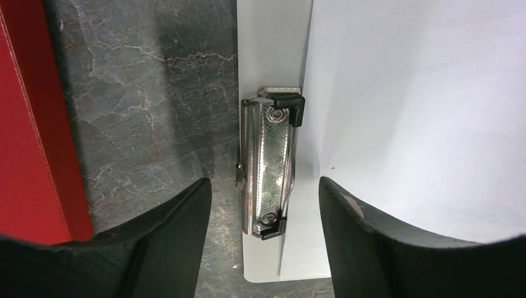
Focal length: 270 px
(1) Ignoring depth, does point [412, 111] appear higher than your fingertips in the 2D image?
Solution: Yes.
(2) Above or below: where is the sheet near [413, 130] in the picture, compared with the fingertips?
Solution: In the picture, the sheet near [413, 130] is above the fingertips.
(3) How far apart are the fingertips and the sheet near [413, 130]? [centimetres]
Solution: Distance is 8.7 centimeters.
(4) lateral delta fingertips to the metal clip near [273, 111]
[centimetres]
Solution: It comes to 0.5 centimeters to the right.
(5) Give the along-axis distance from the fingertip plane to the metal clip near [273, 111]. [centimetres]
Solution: 1.3 centimeters more.
